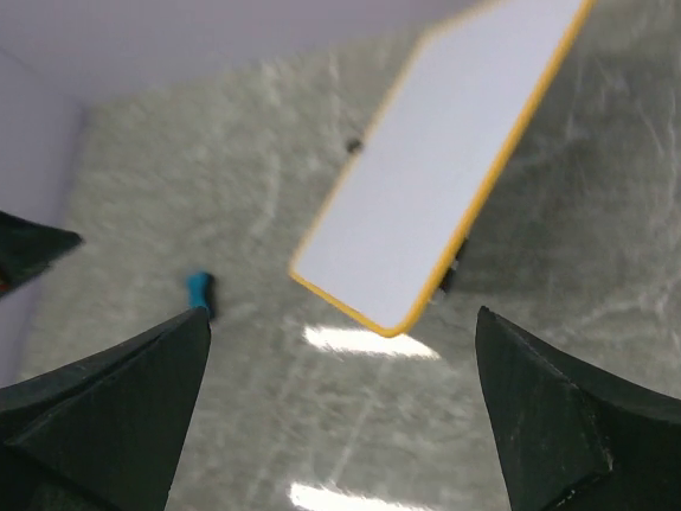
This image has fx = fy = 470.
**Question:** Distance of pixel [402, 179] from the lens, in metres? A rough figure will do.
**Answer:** 0.42 metres

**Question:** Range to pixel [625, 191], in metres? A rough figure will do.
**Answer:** 0.45 metres

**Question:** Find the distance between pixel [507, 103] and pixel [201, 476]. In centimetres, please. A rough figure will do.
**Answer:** 54 centimetres

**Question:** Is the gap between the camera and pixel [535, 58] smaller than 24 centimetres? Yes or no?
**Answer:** no

